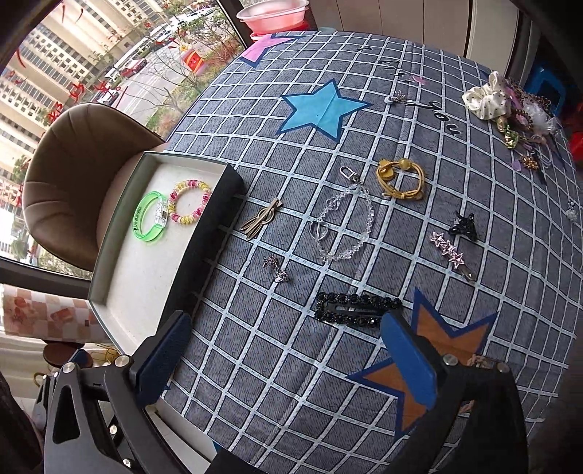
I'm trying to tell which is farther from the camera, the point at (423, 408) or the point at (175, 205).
It's the point at (175, 205).
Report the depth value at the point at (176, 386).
I'd say 9.1 in.
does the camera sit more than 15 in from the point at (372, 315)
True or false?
false
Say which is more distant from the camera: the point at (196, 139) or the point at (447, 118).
The point at (196, 139) lies farther out.
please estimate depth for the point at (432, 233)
Looks like 7.3 in.
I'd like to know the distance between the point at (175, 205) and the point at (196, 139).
Straight line: 4.9 in.
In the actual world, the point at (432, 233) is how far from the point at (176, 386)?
Somewhere around 13.8 in.
